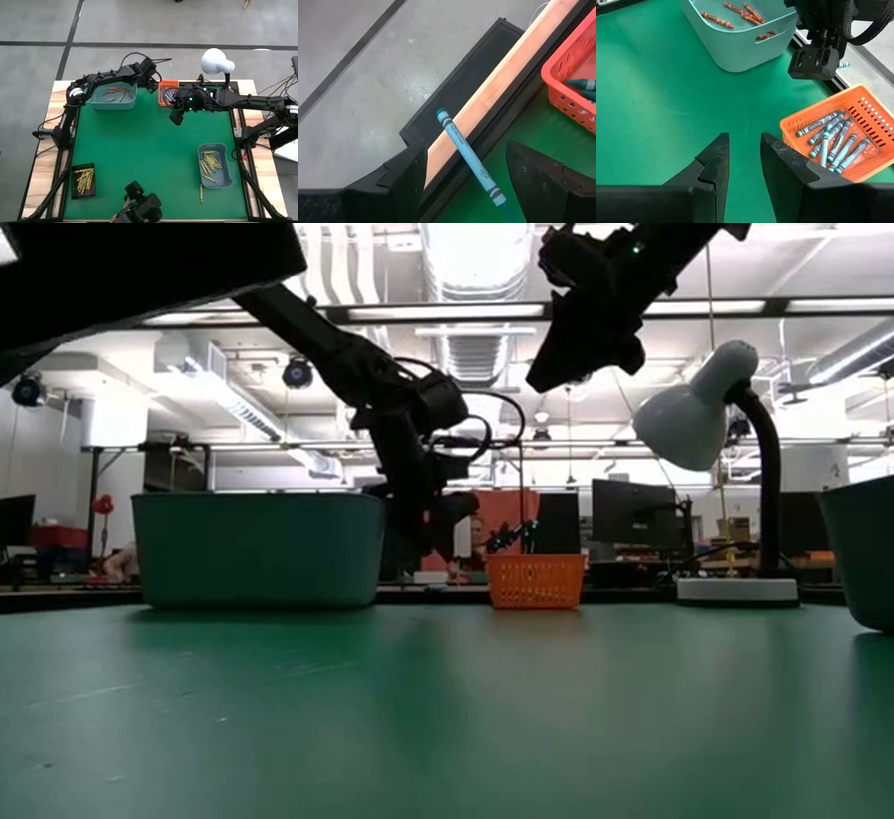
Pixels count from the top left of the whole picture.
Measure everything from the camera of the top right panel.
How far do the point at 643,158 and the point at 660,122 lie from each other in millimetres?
65

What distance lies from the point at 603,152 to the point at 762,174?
0.25 meters

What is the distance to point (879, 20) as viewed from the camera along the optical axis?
214mm

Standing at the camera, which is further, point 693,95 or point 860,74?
point 860,74

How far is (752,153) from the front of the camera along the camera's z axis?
1.047 ft

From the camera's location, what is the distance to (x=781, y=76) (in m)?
0.39

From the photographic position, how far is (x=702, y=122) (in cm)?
33.8

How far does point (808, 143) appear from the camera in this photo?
0.33 metres

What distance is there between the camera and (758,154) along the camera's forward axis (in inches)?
12.56

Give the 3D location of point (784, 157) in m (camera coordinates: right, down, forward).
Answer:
(0.015, 0.018, 0.080)

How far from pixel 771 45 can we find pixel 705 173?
0.990ft

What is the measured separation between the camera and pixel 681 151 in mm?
313

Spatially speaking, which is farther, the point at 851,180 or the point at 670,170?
the point at 670,170

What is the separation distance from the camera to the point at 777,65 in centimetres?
40.2

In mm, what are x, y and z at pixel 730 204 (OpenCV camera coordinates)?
(-21, 131, 284)

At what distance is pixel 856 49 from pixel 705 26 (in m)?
1.60
